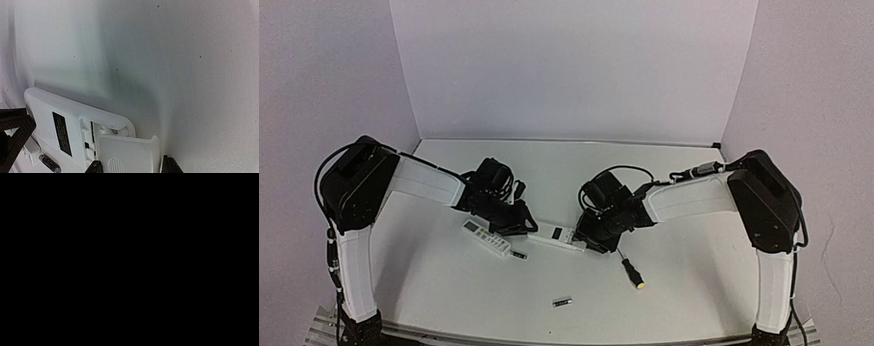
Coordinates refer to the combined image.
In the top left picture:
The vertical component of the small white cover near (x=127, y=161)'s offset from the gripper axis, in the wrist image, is 12 millimetres up.
